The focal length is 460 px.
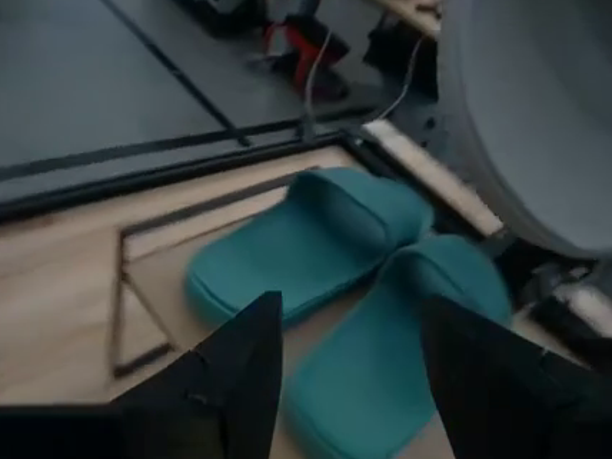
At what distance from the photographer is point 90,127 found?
202.7 cm

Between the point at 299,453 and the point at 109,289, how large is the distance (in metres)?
0.302

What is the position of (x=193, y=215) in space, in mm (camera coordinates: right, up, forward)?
(-147, 18, 606)

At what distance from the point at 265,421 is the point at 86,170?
6.473 ft

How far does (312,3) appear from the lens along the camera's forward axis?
2811mm

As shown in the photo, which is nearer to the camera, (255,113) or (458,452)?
(458,452)

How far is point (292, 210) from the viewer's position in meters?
0.391

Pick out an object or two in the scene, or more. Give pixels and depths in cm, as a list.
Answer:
- shelf (156, 268): 34.3 cm

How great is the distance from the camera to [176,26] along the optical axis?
297.1 cm

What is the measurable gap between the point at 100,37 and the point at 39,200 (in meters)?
2.459

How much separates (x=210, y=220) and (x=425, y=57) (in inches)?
84.37

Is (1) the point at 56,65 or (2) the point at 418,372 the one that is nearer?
(2) the point at 418,372

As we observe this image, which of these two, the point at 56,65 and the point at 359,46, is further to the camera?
the point at 359,46

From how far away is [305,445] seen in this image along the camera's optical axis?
0.274 m

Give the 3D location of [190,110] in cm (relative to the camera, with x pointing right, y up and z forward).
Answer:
(-58.5, 60.1, 235.7)

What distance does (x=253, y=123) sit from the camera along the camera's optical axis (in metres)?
2.431

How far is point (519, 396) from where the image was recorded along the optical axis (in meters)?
0.063

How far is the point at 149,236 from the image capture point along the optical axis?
0.554 metres
